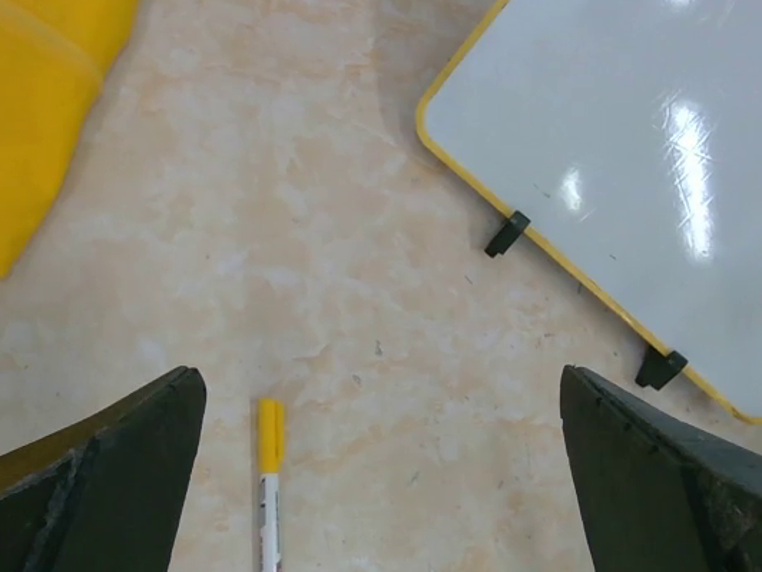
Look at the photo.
> What lateral offset separates the small yellow marker cap from the gripper's fingertips?
left by 2.4 inches
> What distance is the whiteboard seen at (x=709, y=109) from the robot's fingertips?
13.7 inches
> remaining gripper advance to the small yellow marker cap?
3.8 inches
